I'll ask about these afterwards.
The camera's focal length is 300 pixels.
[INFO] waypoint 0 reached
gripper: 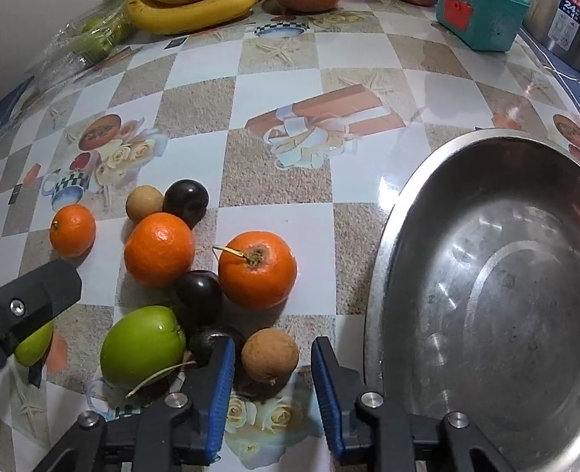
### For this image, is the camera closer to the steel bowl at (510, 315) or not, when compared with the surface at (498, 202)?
yes

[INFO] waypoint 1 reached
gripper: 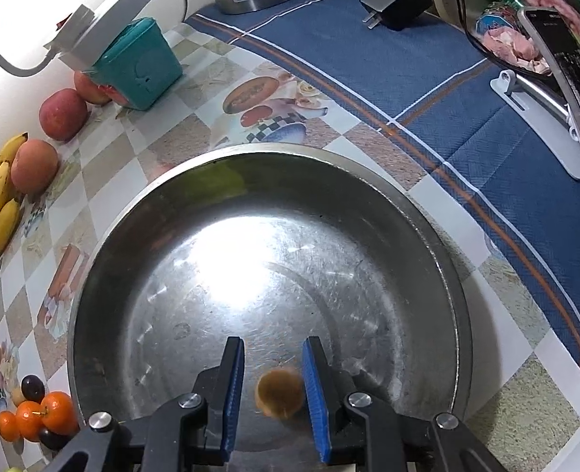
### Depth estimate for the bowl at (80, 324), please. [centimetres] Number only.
15.4

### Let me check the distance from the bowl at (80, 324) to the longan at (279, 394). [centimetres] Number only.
14.1

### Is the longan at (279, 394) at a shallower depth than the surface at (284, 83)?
yes

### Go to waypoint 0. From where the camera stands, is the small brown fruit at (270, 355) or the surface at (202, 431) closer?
surface at (202, 431)

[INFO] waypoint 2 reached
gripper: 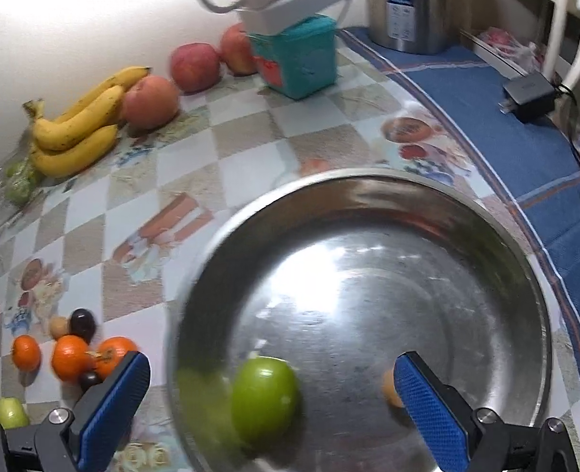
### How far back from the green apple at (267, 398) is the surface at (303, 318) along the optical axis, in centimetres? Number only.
5.1

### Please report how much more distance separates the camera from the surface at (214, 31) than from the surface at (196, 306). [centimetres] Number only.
19.1

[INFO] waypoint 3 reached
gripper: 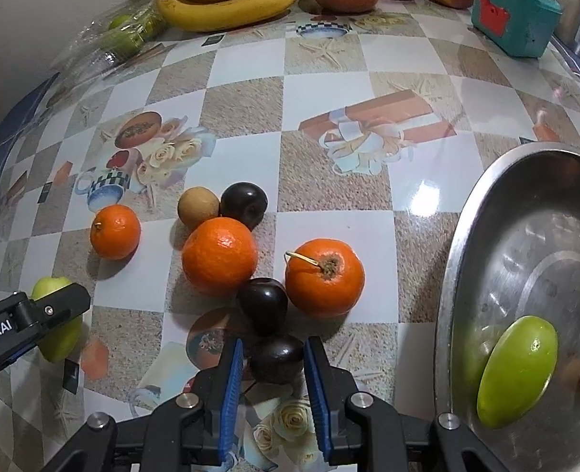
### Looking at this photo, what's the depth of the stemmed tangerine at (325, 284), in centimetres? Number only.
12.0

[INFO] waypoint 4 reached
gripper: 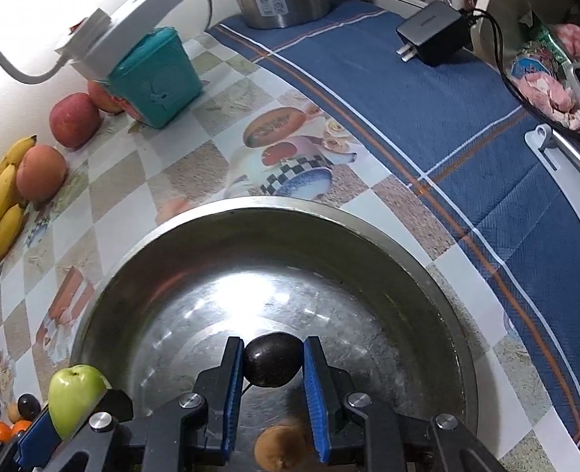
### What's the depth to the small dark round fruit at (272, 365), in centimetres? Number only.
10.9

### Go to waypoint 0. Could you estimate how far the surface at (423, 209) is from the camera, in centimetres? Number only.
12.9

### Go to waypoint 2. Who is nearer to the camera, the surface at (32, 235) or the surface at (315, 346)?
surface at (315, 346)

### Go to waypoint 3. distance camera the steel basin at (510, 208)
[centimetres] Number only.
13.4

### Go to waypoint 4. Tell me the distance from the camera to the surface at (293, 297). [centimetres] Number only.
16.4

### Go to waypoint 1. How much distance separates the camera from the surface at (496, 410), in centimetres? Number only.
10.8

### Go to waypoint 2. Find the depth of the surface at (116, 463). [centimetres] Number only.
13.8

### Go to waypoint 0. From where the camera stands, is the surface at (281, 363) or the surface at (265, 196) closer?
surface at (281, 363)

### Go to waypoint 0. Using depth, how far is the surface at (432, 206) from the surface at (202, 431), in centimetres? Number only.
13.5

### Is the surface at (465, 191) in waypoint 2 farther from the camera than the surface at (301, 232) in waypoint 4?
yes

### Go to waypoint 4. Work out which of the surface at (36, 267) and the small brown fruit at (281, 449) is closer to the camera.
small brown fruit at (281, 449)

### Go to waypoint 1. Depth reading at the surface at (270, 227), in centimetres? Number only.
18.0

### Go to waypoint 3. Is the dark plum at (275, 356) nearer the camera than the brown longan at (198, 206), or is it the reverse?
dark plum

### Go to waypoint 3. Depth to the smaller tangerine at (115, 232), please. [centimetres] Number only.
15.8

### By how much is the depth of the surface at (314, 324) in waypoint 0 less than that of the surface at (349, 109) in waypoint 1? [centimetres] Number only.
6.4

